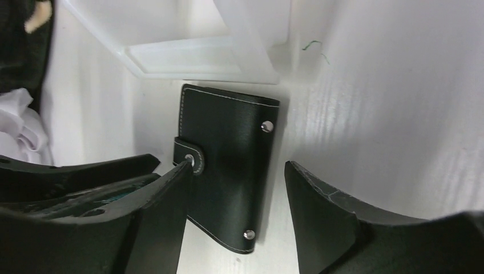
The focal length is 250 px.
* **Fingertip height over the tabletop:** 2 centimetres
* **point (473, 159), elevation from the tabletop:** 0 centimetres
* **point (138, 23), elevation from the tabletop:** 4 centimetres
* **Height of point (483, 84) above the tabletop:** 0 centimetres
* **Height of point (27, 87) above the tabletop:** 2 centimetres
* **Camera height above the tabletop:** 14 centimetres
